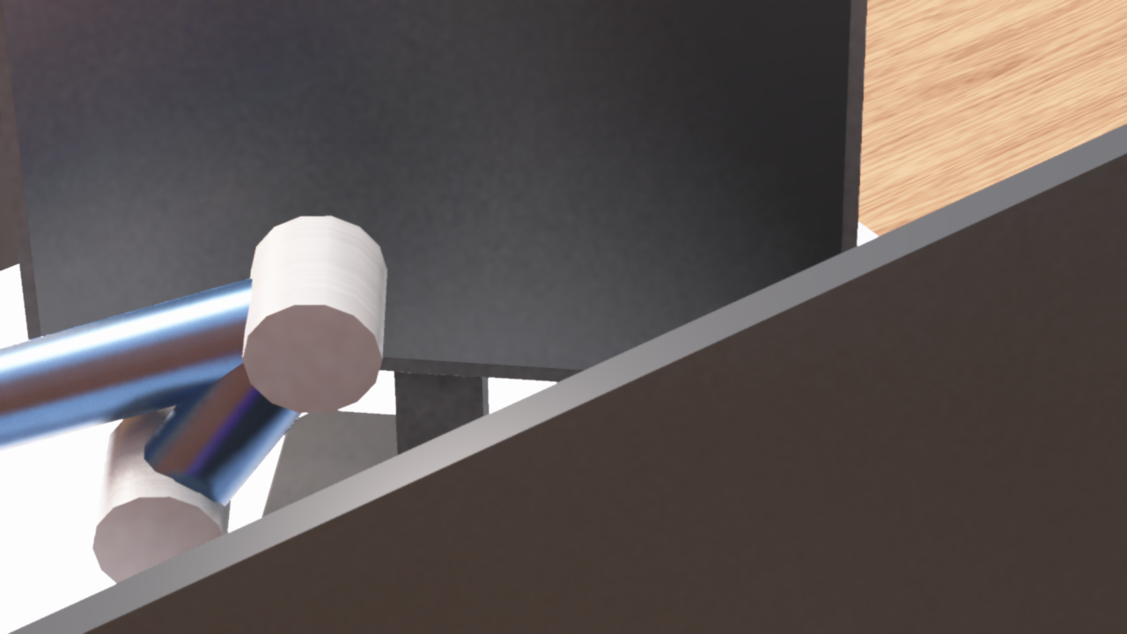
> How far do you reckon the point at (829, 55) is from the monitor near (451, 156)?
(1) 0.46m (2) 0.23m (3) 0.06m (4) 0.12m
2
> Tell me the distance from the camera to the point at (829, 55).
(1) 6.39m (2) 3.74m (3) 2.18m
3
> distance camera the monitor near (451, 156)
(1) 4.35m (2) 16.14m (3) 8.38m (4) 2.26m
4
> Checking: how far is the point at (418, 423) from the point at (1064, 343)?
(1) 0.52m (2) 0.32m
1
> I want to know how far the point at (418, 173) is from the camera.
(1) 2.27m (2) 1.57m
1
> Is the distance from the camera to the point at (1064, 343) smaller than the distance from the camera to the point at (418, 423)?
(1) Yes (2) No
1
